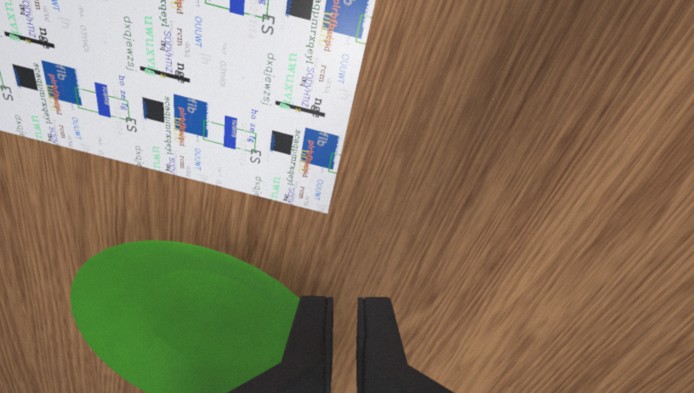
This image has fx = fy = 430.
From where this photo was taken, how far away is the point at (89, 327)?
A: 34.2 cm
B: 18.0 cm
A
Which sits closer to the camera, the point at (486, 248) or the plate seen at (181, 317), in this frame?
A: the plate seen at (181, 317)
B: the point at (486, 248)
B
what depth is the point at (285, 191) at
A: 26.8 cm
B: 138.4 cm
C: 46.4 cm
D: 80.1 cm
A
